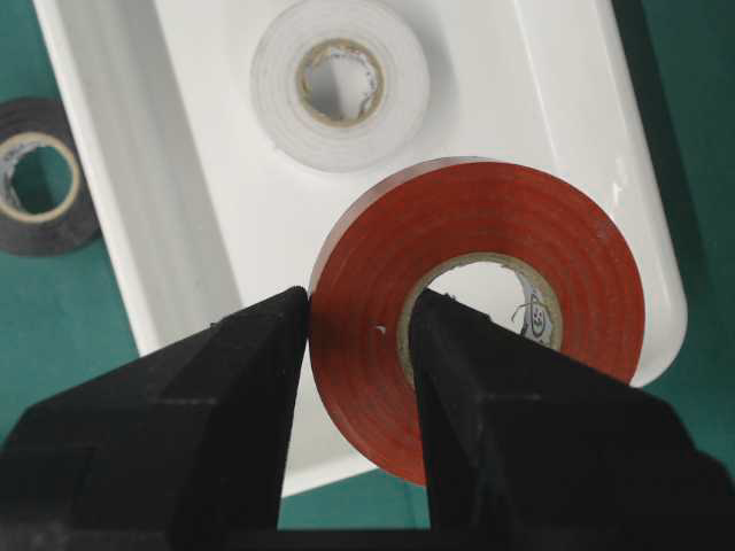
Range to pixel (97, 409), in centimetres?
8.8 cm
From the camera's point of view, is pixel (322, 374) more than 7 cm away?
yes
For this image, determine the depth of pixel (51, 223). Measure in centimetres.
30.8 cm
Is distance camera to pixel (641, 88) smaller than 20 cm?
no
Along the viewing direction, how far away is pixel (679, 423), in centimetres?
8.4 cm
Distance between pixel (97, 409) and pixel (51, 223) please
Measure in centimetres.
24.4 cm
